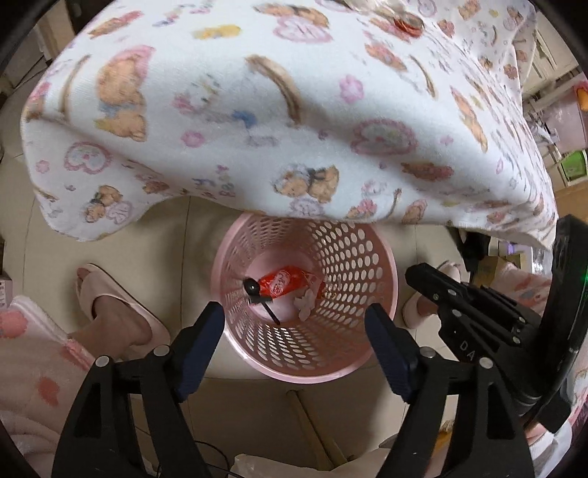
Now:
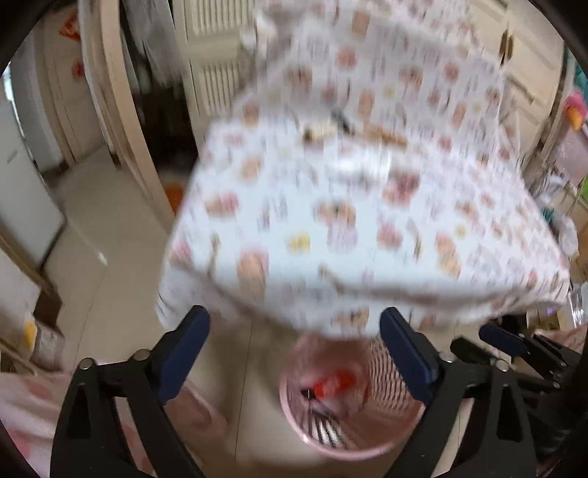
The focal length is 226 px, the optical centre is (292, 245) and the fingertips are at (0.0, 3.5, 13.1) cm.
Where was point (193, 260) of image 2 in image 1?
[47, 99]
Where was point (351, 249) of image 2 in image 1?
[320, 41]
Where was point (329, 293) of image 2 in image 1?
[270, 111]
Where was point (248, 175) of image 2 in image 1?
out of view
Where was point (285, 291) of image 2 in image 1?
[179, 105]
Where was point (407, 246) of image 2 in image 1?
[415, 76]
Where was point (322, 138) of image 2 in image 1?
out of view
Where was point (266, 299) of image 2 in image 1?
[152, 134]
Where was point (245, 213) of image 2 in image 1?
[143, 20]
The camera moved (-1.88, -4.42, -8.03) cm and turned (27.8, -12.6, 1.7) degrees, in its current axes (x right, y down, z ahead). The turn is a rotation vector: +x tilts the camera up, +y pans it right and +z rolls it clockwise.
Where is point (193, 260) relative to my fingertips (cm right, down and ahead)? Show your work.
Same point in image 1: (47, 99)
Lens distortion: too large to triangulate
Estimated depth ≈ 15.8 cm
Right of the camera ≈ -7.4 cm
Down from the camera ≈ 1.2 cm
Offset = (right, down, depth) - fingertips = (-7.4, 1.2, 15.8) - (0.0, 3.5, 13.1) = (-7.4, -2.3, 2.7) cm
Would the fingertips close on that exact spot? no
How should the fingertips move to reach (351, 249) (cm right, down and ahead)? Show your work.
Same point in image 1: (320, 41)
Lens distortion: too large to triangulate
Estimated depth ≈ 16.6 cm
Right of the camera = (x - centre x) · depth / focal length = (351 - 292) · 16.6 / 226 = 4.3 cm
Down from the camera = (y - centre y) · depth / focal length = (249 - 245) · 16.6 / 226 = 0.3 cm
Offset = (right, down, depth) - fingertips = (4.3, 0.3, 16.6) - (0.0, 3.5, 13.1) = (4.3, -3.2, 3.5) cm
Would the fingertips close on that exact spot? no
